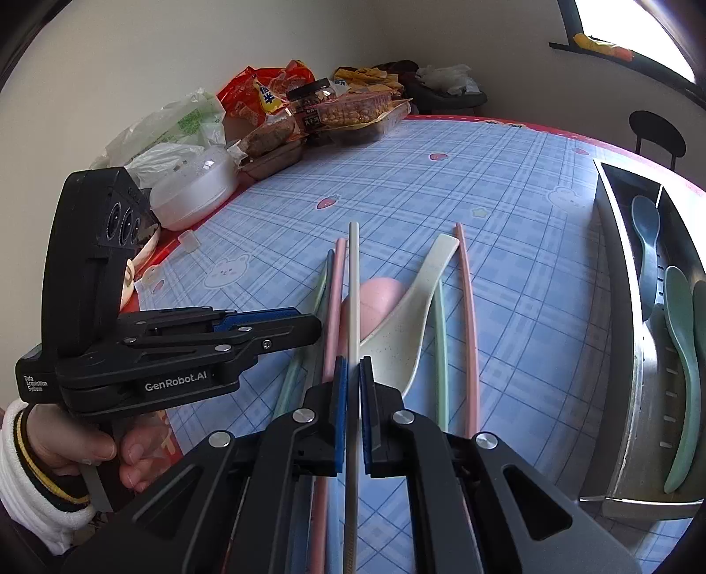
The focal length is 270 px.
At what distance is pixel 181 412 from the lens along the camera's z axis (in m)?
0.169

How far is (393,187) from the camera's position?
0.934 feet

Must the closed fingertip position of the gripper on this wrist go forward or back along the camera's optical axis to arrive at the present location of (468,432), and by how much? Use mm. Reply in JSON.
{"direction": "back", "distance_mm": 21}

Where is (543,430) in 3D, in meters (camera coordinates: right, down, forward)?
(0.094, 0.067, 0.095)

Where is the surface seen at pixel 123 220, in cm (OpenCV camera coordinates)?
(-11.3, -3.6, 9.6)

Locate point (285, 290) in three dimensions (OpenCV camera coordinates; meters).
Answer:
(-0.054, -0.002, 0.222)

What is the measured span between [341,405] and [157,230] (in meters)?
0.544

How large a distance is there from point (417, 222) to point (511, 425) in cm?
17.9

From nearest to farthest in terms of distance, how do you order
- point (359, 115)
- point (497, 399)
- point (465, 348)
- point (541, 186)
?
point (497, 399) → point (465, 348) → point (541, 186) → point (359, 115)

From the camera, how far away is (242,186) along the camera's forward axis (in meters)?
0.479

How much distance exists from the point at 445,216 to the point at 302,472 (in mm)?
221

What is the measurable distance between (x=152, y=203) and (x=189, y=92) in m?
0.411

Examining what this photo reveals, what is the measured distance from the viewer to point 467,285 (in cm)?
16.4

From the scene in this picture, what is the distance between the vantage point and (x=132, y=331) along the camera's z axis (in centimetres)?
10.9

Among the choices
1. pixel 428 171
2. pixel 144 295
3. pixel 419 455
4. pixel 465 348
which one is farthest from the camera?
pixel 144 295

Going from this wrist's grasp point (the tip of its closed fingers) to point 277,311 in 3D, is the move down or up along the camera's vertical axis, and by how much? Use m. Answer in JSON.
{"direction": "up", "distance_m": 0.024}

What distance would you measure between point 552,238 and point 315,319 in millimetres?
190

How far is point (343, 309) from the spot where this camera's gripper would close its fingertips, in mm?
52

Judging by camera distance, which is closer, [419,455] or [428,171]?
[419,455]

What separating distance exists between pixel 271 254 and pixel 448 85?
946 mm

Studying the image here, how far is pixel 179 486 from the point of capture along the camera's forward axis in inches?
1.80

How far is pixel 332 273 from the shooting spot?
0.200 metres

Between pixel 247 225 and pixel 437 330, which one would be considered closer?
pixel 437 330

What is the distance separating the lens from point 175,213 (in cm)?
40.8

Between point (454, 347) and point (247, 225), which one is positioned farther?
point (247, 225)

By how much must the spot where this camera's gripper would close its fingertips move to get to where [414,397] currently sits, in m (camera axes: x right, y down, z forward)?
(0.032, 0.018, 0.003)

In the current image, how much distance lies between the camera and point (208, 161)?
1.362ft
